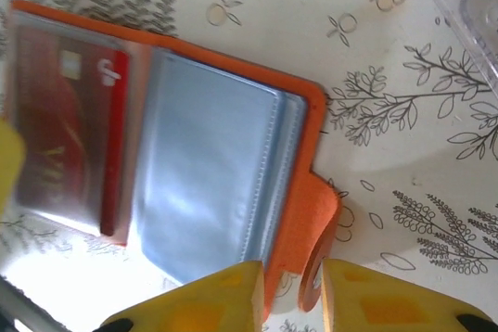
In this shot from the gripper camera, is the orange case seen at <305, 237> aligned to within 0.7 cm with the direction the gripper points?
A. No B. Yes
A
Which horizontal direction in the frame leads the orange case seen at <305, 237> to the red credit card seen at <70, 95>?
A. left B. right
A
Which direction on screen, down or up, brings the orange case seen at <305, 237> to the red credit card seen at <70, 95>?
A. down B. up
B
